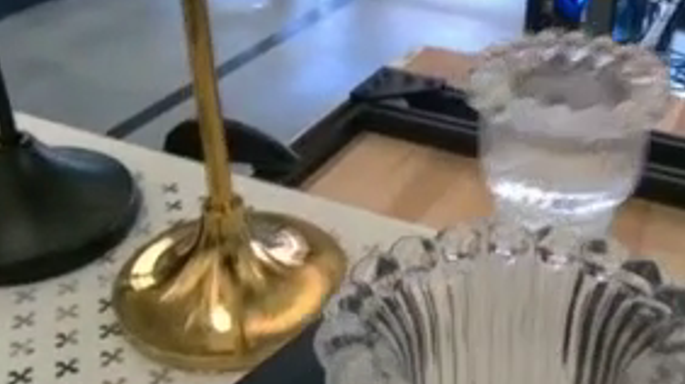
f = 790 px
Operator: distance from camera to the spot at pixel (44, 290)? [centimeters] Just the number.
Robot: 24.8
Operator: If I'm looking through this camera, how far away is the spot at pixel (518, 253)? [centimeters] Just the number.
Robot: 9.7
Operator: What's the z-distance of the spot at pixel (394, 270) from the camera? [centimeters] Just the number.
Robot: 9.7
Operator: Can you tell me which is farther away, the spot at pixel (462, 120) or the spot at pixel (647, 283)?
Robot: spot at pixel (462, 120)
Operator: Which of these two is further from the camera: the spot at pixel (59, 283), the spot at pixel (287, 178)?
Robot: spot at pixel (287, 178)
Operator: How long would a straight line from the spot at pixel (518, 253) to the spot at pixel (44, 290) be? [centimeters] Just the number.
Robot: 18.9
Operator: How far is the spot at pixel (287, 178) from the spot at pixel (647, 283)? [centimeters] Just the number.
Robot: 49.4
